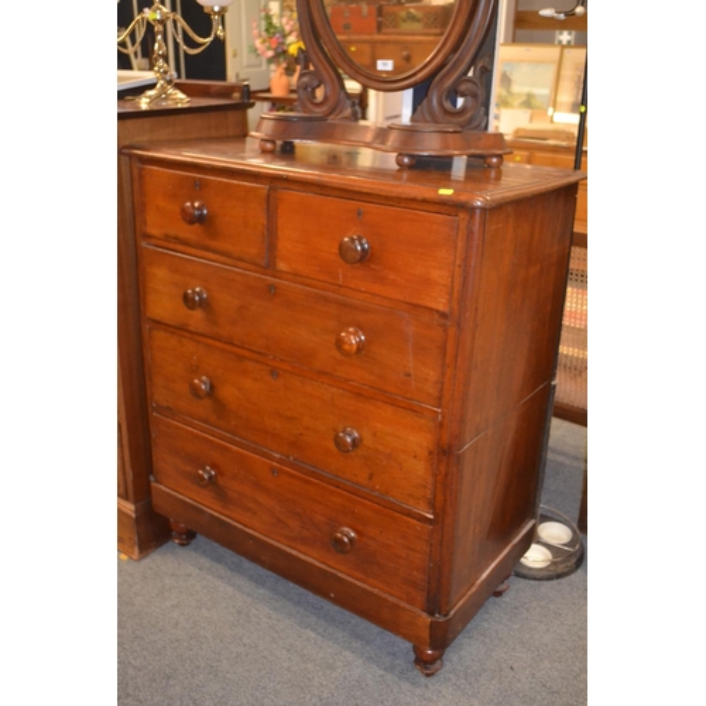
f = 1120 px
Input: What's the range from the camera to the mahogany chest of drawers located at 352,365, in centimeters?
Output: 258.6 cm
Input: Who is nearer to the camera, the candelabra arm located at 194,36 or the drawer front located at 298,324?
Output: The drawer front
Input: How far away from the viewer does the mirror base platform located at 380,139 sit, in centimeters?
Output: 264.2 cm
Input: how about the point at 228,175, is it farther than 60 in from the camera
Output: Yes
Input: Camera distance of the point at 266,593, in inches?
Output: 121.4 in
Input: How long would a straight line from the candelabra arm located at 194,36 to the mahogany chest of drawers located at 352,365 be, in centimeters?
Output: 118.2 cm
